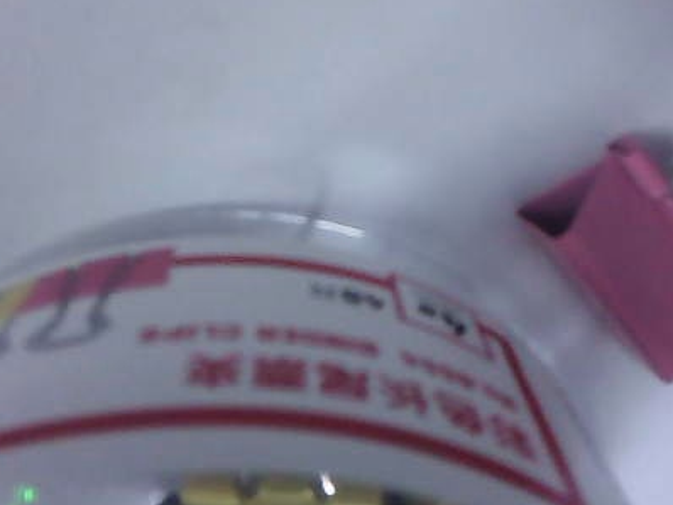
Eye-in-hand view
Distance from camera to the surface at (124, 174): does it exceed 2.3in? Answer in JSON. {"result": true}
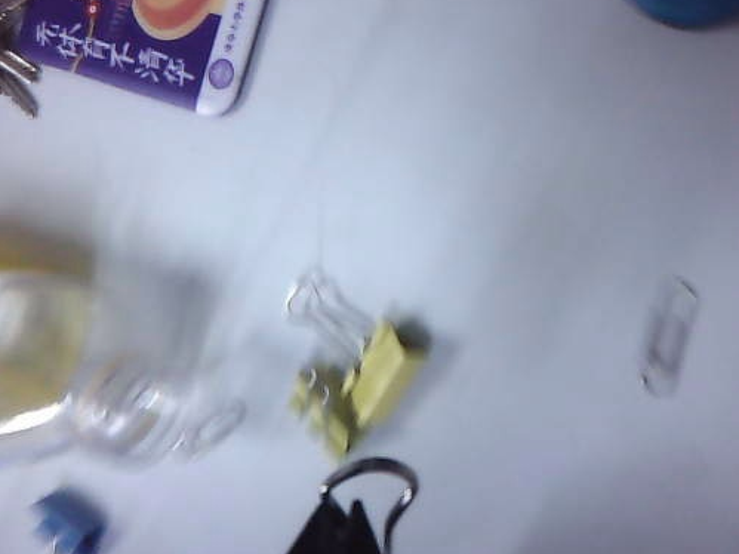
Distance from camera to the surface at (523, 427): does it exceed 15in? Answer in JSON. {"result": false}
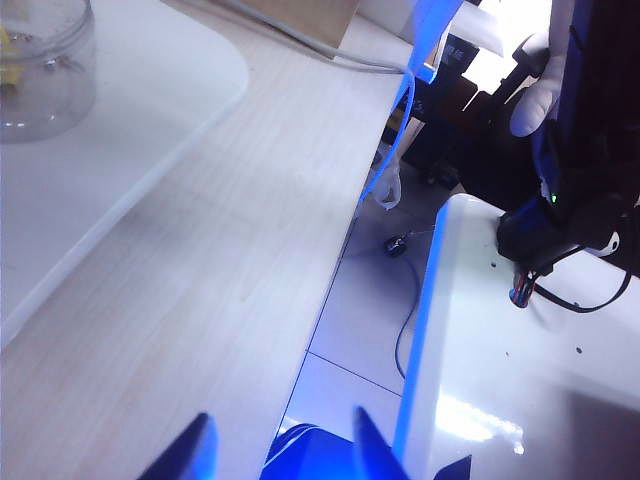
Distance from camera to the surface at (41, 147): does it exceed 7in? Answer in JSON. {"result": true}
